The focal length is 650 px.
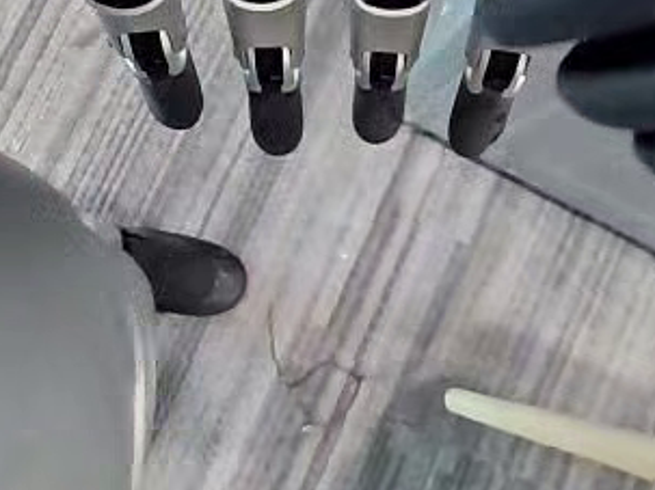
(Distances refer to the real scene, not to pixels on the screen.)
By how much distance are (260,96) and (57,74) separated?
1.552 feet

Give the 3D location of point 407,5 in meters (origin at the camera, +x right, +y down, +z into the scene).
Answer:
(0.019, -0.054, 0.150)

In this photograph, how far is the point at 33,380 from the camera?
6.20 inches

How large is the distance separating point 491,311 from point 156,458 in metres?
0.342

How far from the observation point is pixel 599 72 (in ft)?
0.209

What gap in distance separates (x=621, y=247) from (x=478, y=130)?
1.880ft

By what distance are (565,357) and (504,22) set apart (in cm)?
65.9

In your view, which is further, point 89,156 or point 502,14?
point 89,156

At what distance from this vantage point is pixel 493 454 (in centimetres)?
63.6

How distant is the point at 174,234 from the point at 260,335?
0.383ft

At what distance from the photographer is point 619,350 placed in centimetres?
68.0

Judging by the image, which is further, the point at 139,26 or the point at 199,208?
the point at 199,208

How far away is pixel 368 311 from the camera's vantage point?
0.623 meters

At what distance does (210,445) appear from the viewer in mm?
579

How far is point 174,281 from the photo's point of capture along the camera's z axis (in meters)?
0.558

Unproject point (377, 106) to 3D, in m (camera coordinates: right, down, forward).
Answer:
(0.015, -0.040, 0.191)

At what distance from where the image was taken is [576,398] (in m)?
0.663

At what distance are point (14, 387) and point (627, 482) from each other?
2.245 ft

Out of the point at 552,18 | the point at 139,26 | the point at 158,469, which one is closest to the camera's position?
the point at 552,18

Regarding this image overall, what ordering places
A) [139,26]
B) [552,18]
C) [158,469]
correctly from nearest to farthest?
[552,18] < [139,26] < [158,469]

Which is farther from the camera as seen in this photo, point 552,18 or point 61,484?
point 61,484

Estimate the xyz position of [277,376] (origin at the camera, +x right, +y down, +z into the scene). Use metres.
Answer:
(-0.044, 0.120, 0.598)

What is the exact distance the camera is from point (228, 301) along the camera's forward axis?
23.13 inches
